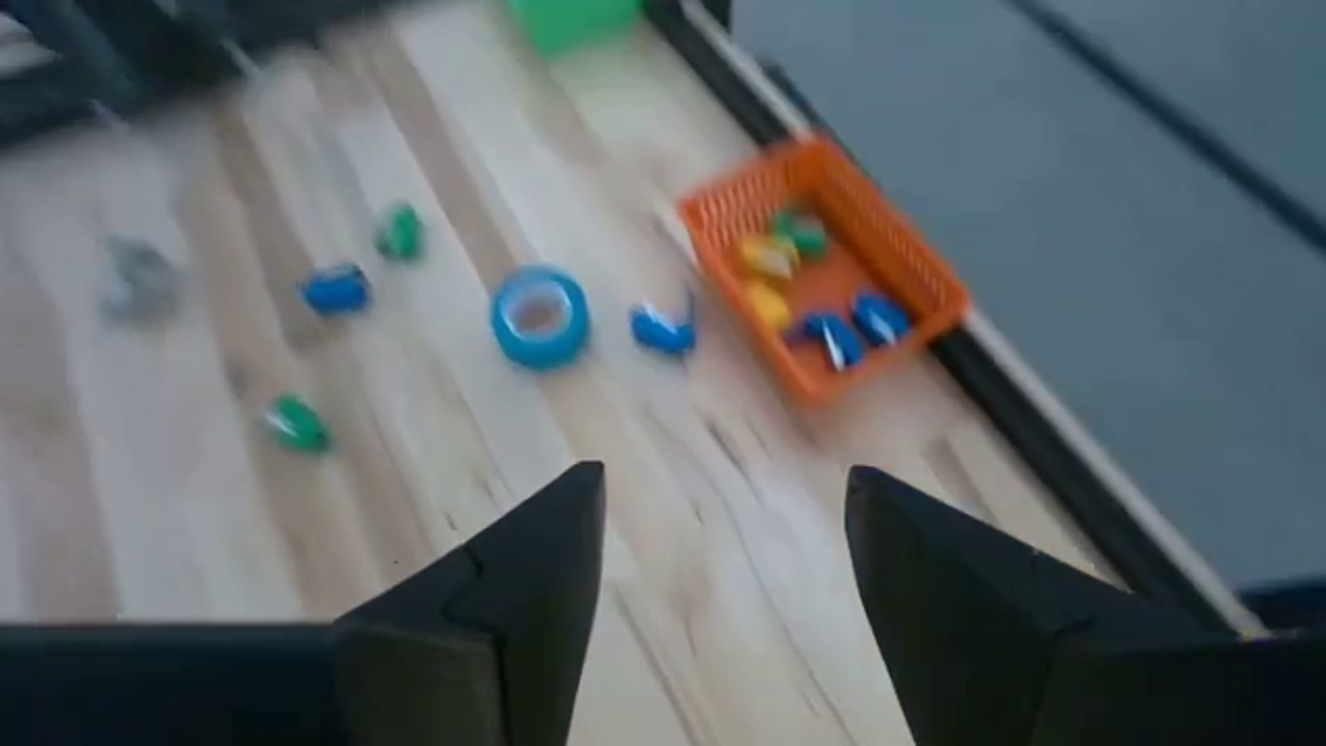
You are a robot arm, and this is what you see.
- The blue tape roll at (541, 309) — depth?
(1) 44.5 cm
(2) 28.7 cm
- (1)
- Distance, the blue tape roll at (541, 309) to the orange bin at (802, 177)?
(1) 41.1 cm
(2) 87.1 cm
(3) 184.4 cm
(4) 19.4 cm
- (4)
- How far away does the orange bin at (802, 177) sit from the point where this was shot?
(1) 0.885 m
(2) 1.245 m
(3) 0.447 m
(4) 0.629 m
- (3)
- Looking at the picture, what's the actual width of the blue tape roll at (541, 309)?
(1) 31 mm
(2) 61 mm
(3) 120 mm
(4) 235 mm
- (2)
